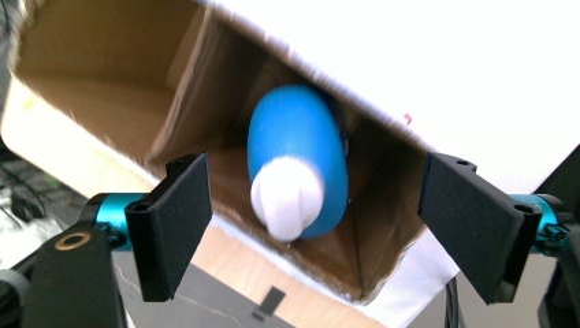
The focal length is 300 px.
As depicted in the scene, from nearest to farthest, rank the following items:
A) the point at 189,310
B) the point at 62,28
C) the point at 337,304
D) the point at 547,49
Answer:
the point at 62,28
the point at 547,49
the point at 337,304
the point at 189,310

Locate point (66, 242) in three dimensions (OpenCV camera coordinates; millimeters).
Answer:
(-48, 17, 63)

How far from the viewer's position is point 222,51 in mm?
186

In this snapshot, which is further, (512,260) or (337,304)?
(337,304)

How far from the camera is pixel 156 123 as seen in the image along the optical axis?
0.246 m

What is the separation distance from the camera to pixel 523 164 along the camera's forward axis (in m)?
0.295

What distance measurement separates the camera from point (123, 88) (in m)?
0.268

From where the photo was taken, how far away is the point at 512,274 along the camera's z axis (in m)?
0.070

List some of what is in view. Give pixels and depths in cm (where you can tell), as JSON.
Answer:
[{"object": "box", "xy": [96, 75], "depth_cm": 24.1}, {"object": "bottle", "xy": [297, 157]}]

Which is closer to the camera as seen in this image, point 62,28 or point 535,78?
point 62,28

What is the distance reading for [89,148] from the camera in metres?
0.392

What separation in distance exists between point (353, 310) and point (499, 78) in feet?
1.011

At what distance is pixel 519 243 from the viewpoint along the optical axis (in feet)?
0.223

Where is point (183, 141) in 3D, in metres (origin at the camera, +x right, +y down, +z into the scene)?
(-0.074, -0.016, 0.208)

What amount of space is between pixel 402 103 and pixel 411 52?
0.049 metres

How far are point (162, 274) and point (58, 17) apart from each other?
202 mm

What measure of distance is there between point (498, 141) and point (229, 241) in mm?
322

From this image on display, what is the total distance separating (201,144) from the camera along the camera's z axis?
25.4cm
